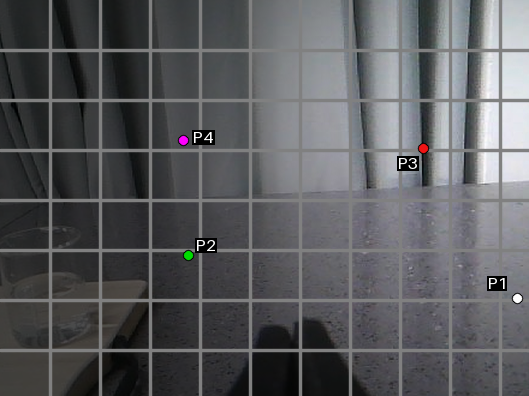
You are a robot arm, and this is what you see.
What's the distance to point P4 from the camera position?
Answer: 74.5 centimetres.
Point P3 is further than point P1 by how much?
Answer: 34.6 centimetres.
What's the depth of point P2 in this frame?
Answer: 55.2 centimetres.
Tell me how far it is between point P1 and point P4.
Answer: 45.9 centimetres.
